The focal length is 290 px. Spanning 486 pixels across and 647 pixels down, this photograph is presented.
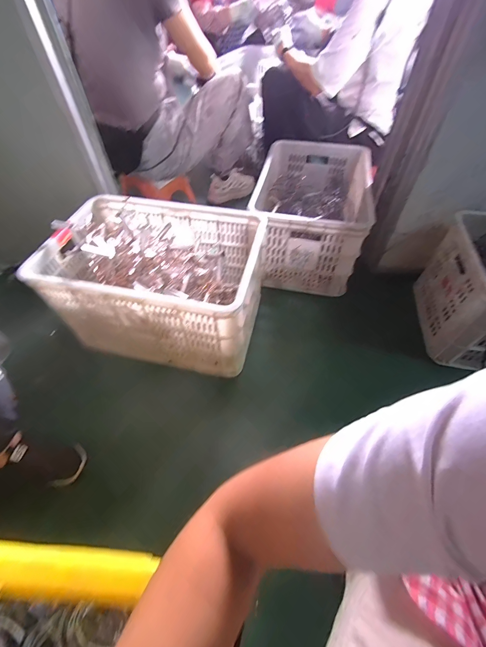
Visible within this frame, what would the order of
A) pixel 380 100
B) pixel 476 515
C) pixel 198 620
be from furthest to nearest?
1. pixel 380 100
2. pixel 198 620
3. pixel 476 515

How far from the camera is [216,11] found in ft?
5.449

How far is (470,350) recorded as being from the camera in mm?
809

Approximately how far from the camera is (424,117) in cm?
71.9

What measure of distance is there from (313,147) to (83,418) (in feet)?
4.269

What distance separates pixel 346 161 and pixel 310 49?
0.649 meters

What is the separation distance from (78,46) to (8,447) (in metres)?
1.165

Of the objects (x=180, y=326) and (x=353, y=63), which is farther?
(x=353, y=63)

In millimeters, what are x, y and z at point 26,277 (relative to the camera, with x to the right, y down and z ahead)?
(-500, -105, 654)

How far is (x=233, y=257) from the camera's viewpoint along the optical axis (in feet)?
3.042

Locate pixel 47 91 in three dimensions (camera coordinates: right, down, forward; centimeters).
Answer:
(-49.5, -58.7, 71.9)

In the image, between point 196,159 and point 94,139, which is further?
point 196,159

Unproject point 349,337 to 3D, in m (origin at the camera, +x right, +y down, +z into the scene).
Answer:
(0.375, 0.051, 1.015)

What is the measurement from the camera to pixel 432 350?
0.891 meters

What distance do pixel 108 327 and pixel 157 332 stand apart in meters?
0.144

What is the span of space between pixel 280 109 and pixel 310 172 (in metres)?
0.311

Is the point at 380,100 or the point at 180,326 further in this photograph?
the point at 380,100

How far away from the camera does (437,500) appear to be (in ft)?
0.416

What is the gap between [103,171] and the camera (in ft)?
2.914

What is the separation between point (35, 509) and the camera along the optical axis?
1.966 ft

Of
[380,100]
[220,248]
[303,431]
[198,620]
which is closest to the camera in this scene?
[198,620]

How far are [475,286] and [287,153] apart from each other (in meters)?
0.863

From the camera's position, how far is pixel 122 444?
73.0cm
